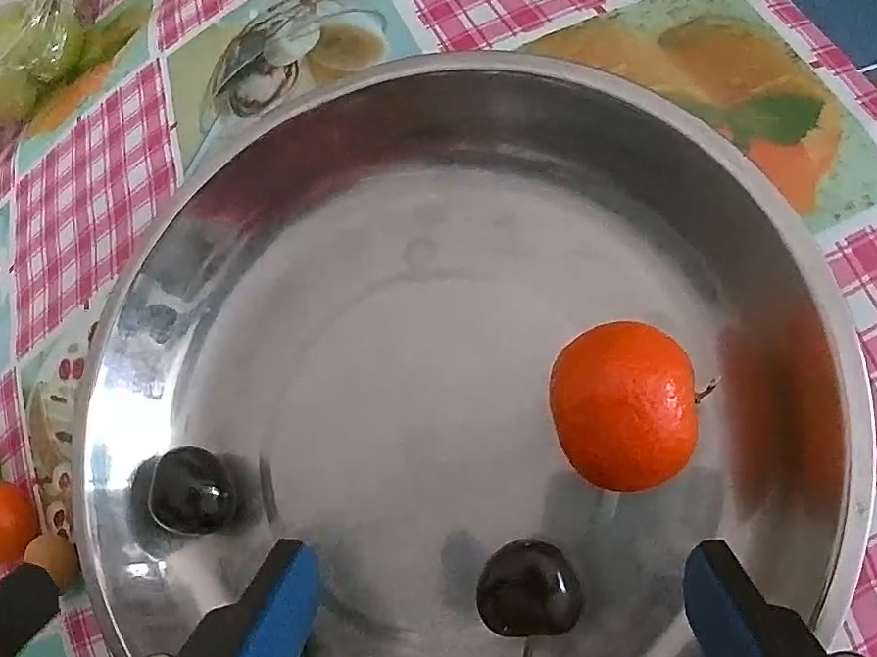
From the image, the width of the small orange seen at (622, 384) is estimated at 0.033 meters.
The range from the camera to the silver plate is 0.188 meters.
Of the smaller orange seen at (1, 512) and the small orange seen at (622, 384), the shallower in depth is the small orange.
